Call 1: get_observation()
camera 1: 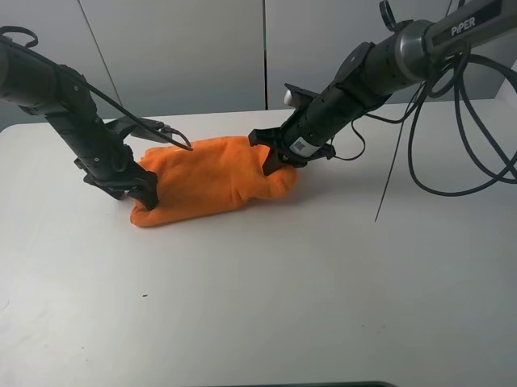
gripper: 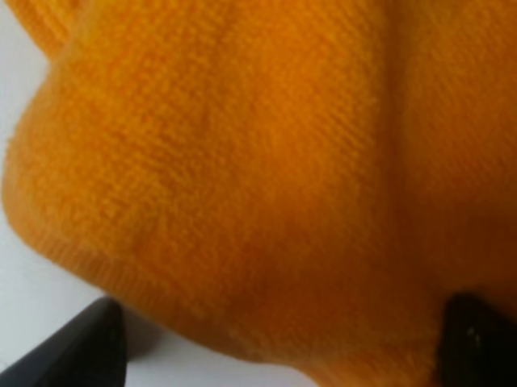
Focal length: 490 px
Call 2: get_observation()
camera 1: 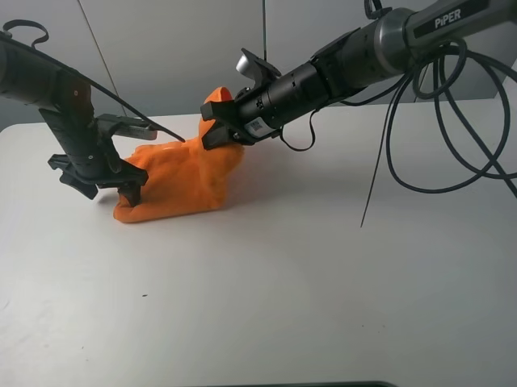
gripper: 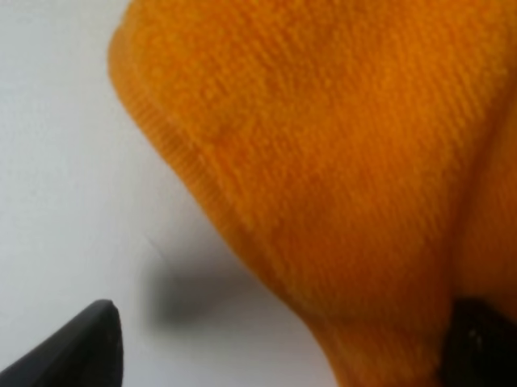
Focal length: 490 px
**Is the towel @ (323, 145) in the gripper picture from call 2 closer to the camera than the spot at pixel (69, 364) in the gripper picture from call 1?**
No

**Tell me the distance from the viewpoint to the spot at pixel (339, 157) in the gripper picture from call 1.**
101 mm

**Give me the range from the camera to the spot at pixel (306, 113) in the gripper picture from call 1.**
101 mm

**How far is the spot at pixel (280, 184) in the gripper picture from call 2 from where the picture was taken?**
107 mm

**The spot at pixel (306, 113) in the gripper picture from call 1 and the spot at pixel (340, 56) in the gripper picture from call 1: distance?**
13 mm

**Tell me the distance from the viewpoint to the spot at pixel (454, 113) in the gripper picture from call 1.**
102 mm

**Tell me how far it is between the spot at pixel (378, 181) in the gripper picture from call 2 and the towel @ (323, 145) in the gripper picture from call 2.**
14 mm

